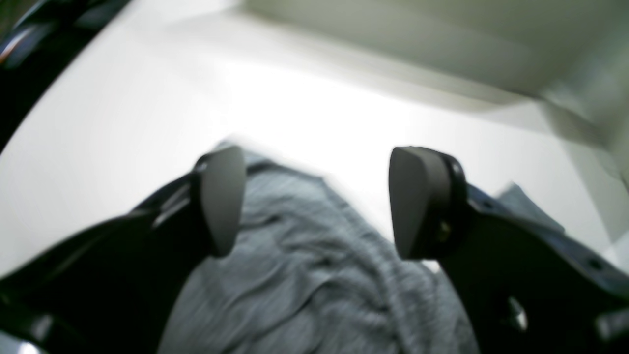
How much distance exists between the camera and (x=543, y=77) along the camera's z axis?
1.976 ft

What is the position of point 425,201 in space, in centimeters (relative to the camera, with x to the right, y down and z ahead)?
(3.1, 0.6, 7.7)

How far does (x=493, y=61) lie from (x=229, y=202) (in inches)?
27.26

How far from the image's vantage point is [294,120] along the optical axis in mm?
424

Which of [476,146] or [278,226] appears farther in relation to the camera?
[476,146]

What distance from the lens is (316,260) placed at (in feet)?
0.99

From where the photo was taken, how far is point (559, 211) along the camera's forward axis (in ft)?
1.43

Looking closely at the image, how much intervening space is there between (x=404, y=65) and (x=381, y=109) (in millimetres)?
175

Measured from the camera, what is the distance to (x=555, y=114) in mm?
599

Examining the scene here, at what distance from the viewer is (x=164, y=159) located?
13.57 inches

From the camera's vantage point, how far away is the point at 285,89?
460 millimetres

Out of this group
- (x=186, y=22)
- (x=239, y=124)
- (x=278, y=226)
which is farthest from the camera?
(x=186, y=22)

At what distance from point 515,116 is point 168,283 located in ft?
2.27

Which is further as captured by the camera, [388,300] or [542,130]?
[542,130]

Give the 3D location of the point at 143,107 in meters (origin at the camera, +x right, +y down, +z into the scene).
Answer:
(-0.252, -0.103, 0.380)

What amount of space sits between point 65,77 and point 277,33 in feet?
1.18

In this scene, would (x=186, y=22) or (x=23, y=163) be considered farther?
(x=186, y=22)

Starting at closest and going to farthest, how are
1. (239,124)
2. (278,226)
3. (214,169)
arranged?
(214,169) < (278,226) < (239,124)

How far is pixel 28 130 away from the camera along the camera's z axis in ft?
1.08

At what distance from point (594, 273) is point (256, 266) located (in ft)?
0.93

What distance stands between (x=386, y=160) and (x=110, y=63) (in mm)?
457

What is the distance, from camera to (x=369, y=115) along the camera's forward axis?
0.47m

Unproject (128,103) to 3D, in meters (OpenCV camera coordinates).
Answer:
(-0.274, -0.109, 0.379)
